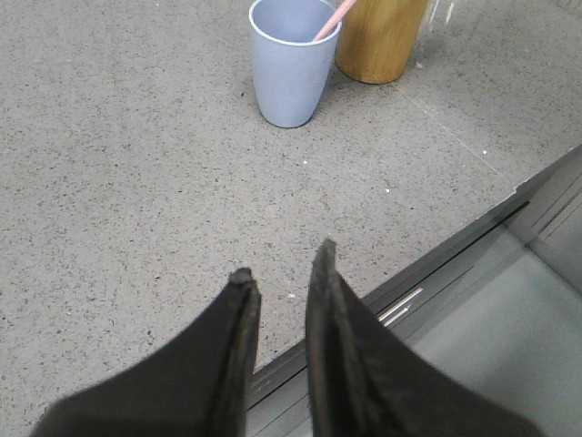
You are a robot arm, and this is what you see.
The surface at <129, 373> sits 6.9 centimeters from the camera.
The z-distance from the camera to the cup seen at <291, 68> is 37.3 centimeters.
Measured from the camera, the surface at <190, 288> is 33.8 centimeters away.
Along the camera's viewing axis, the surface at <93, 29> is 51.7 centimeters out.
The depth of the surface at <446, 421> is 6.0 centimeters.
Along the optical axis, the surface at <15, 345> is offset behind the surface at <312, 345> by 19.1 centimeters.
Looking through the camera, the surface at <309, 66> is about 37.5 centimeters away.
